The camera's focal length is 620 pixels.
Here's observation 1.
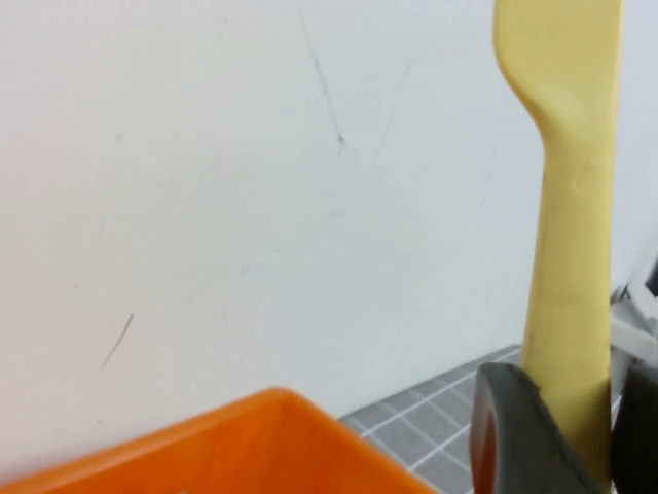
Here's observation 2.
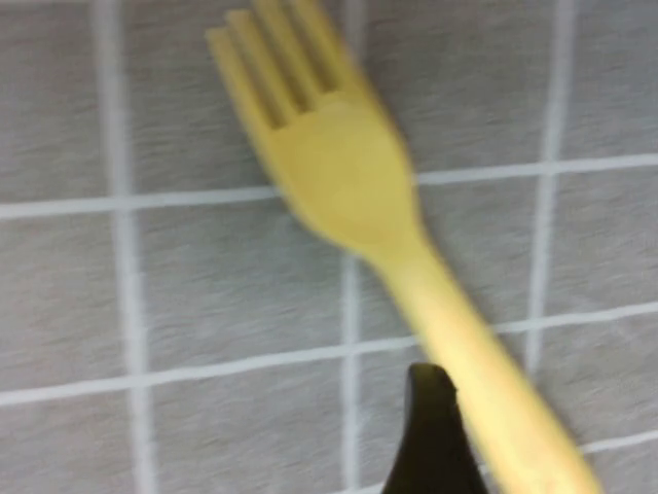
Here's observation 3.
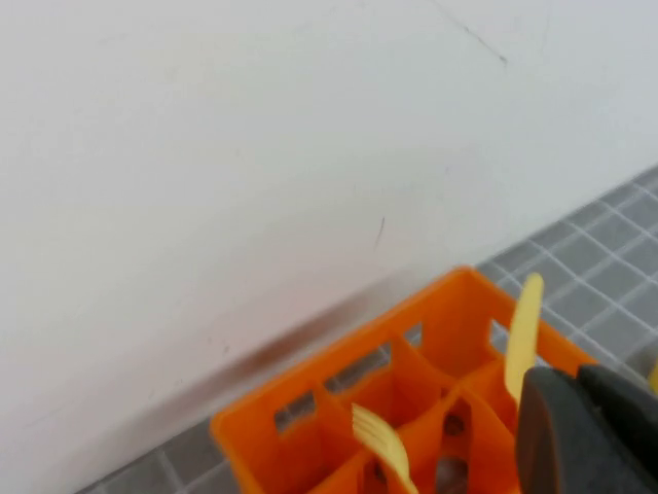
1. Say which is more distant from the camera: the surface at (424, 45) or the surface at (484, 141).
surface at (484, 141)
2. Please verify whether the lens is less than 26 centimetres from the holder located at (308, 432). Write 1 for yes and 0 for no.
0
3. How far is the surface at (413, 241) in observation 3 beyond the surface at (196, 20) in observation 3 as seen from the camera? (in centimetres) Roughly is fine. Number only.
23
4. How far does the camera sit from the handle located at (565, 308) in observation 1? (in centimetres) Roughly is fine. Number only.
11
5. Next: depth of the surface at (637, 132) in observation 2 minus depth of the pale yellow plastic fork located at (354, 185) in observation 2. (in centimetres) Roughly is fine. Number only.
3
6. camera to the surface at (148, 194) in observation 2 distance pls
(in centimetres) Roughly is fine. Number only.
14
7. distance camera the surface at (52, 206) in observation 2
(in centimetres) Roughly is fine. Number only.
14
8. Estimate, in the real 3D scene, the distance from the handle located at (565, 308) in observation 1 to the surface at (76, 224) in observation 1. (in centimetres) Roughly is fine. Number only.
19
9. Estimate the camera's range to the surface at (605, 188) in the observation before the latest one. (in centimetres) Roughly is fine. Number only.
17
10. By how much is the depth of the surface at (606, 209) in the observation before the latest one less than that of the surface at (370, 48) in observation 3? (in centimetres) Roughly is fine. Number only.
21
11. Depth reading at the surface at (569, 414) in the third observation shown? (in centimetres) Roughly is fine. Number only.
9
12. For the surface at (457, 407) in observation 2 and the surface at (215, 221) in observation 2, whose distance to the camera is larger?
surface at (215, 221) in observation 2
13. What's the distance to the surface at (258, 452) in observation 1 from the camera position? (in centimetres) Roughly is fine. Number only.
24
